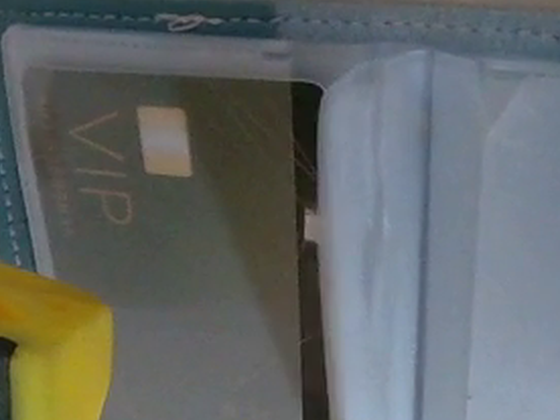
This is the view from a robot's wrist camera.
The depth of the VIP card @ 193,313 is 5.6 in.
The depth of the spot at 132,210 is 5.5 in.
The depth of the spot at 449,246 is 4.7 in.
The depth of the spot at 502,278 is 4.6 in.
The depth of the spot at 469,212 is 4.6 in.
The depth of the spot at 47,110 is 5.6 in.
